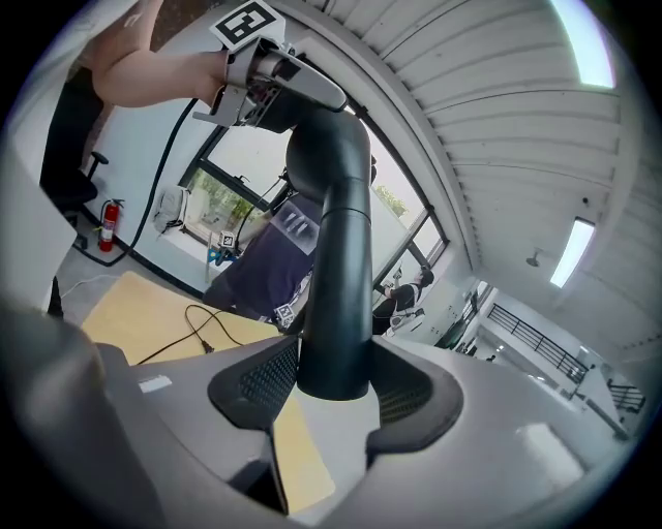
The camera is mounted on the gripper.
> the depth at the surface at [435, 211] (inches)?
Approx. 85.3 in
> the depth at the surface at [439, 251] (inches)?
Approx. 103.9 in
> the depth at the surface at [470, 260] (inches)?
Approx. 105.8 in
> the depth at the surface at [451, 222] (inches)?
Approx. 82.5 in
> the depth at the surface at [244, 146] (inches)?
Approx. 46.0 in
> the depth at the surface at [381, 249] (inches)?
Approx. 85.4 in
